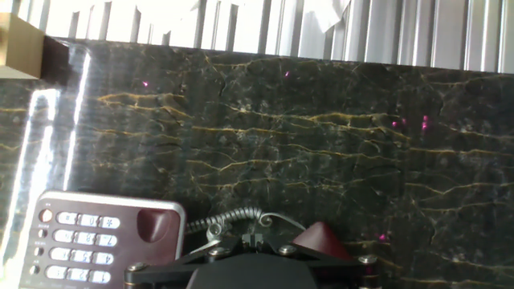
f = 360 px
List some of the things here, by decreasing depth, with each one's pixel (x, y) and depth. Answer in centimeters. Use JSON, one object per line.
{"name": "wooden block", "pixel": [21, 43], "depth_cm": 40.9}
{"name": "dark red telephone handset", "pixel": [319, 237], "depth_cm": 38.9}

